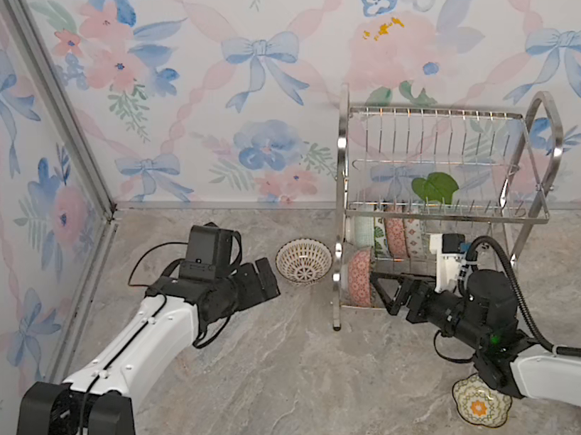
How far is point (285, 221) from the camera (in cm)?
121.0
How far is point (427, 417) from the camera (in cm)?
91.6
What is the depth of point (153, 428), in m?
0.899
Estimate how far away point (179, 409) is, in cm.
92.3
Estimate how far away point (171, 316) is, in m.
0.594
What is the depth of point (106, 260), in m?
1.157
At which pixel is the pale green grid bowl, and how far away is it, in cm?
(364, 225), 101.7 cm
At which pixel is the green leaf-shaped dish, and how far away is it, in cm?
(439, 187), 87.4 cm
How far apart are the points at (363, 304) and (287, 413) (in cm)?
23.2
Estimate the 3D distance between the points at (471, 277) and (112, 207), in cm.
89.5
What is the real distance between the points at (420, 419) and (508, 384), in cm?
25.3
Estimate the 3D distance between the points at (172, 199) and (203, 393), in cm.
51.6
